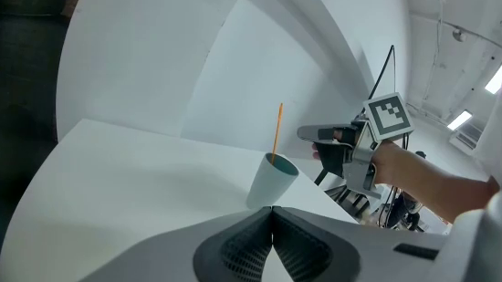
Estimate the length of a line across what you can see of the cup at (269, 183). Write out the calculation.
True span ≈ 6.4 cm
Edge pixels: (254, 176), (284, 191)
Span in the image = √((284 - 254)² + (191 - 176)²) = 34 px
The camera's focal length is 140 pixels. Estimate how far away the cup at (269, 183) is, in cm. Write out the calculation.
Depth = focal length × true span / span in the image = 140 × 6.4 / 34 = 26.4 cm
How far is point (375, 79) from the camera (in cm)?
99.5
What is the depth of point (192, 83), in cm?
33.6
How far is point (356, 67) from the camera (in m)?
0.778
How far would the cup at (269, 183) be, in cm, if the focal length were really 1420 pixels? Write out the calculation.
Depth = focal length × true span / span in the image = 1420 × 6.4 / 34 = 267.3 cm
